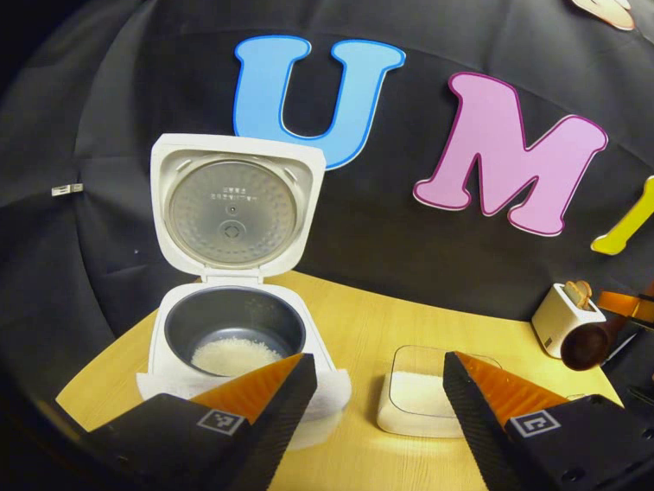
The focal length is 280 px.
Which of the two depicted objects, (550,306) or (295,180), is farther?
(550,306)

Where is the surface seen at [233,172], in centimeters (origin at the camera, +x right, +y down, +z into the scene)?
(-12.7, -10.6, 34.2)

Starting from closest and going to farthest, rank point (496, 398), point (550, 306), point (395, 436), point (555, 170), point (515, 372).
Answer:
point (496, 398)
point (395, 436)
point (555, 170)
point (515, 372)
point (550, 306)

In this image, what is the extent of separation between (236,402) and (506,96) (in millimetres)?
554

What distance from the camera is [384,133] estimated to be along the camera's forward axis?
452mm

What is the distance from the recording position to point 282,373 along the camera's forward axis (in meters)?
0.127

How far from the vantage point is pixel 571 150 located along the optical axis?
34.0 centimetres

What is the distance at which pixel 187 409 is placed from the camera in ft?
0.246

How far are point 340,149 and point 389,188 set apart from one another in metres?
0.126

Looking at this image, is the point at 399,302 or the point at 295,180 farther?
the point at 399,302

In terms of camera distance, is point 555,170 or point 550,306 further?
point 550,306

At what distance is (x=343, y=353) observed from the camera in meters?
0.523

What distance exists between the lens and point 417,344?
22.45 inches

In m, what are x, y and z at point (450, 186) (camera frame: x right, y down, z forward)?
(0.230, -0.128, 0.473)

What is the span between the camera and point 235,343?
0.438 m

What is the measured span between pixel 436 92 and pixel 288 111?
0.276 meters

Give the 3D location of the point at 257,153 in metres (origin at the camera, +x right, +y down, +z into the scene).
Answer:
(-0.093, -0.129, 0.327)

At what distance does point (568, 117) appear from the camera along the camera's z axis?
30.6 cm

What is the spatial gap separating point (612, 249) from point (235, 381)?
767mm

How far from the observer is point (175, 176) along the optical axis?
31.9cm

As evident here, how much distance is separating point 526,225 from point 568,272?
227 mm

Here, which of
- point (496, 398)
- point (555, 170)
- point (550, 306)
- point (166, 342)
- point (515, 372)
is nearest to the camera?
point (496, 398)

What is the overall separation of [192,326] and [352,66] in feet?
1.822
